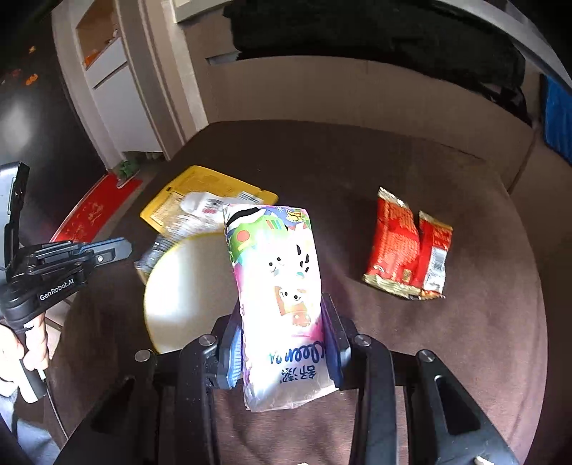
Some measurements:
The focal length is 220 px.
Operator: Work out how far the red torn snack wrapper @ <408, 250> is from the camera's viewpoint. [inches] A rough figure will do.
Robot: 6 inches
Operator: What's the camera depth reading for the white tissue pack @ <279, 286> in inches? A rough figure will do.
Robot: 4 inches
Operator: What's the spatial distance between the red torn snack wrapper @ <408, 250> and the brown ottoman @ <358, 161> in inches? A rough figure will do.
Robot: 5 inches
Operator: how far apart the spot at <258, 232> and the white tissue pack @ <279, 286>
[inches] A rough figure will do.
Robot: 1 inch
Operator: camera distance: the brown ottoman @ <358, 161> less than the spot at <240, 419>? Yes or no?
Robot: No
Operator: depth of the spot at <258, 232>
[inches] A rough figure will do.
Robot: 4 inches
Operator: What's the z-distance of the spot at <157, 170> from the camera in inches? A rough figure will do.
Robot: 49 inches
